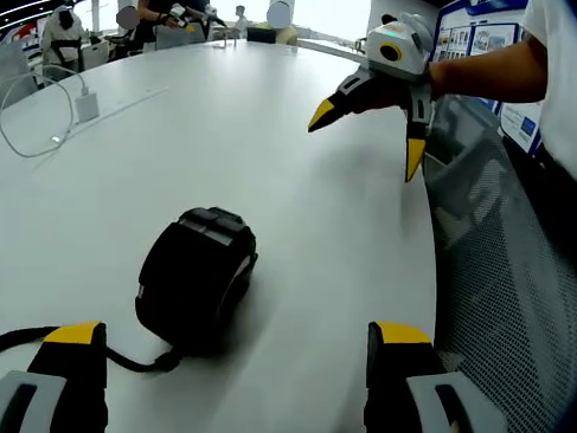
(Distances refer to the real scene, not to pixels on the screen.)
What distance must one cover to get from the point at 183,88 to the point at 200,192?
1.392 ft

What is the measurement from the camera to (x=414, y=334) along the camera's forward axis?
89 mm

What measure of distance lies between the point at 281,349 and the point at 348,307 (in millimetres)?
73

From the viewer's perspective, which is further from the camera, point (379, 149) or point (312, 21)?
point (312, 21)

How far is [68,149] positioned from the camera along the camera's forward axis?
28.1cm

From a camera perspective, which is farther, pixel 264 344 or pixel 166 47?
pixel 166 47

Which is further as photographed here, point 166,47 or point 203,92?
point 166,47

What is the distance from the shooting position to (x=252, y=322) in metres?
0.182

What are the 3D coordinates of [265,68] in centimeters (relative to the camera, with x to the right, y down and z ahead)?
(-6.5, -55.5, 82.2)

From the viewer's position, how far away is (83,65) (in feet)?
5.639

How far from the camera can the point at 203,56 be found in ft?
2.960

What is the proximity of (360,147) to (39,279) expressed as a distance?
0.509 meters

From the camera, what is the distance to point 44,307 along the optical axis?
13.1 cm

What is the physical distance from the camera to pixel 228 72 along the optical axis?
69.1 cm

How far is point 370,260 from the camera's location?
0.254 m

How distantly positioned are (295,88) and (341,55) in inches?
95.15

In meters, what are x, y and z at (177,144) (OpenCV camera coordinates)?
(-0.161, -0.106, 0.333)

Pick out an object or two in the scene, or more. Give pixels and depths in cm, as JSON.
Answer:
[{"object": "tape measure", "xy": [198, 275], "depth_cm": 10.9}]
